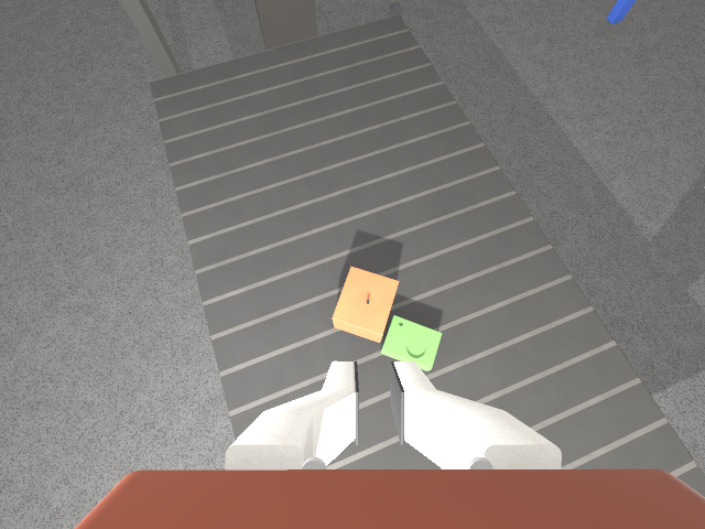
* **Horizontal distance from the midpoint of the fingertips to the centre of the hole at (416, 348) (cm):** 10 centimetres
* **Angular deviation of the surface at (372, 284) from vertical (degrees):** 90°
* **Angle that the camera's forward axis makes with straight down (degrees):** 22°
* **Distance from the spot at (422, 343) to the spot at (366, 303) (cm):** 10 centimetres
